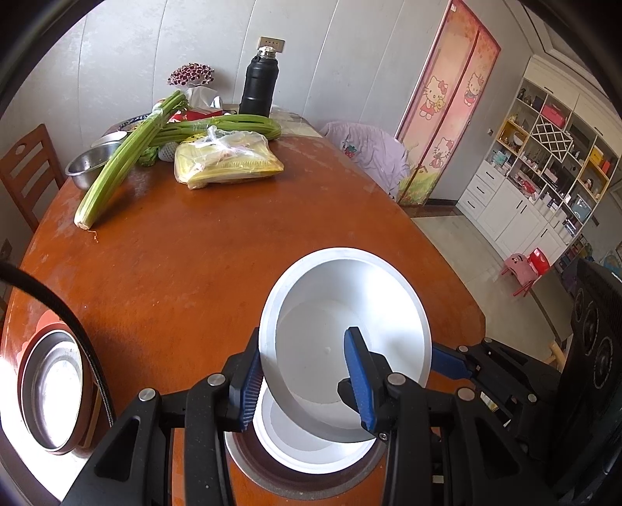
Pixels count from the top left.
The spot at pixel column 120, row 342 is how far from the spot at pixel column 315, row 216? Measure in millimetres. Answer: 365 millimetres
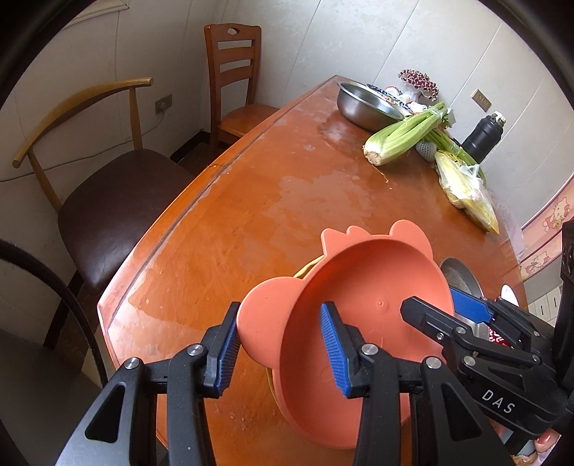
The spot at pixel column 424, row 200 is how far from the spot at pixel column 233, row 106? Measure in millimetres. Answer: 1175 millimetres
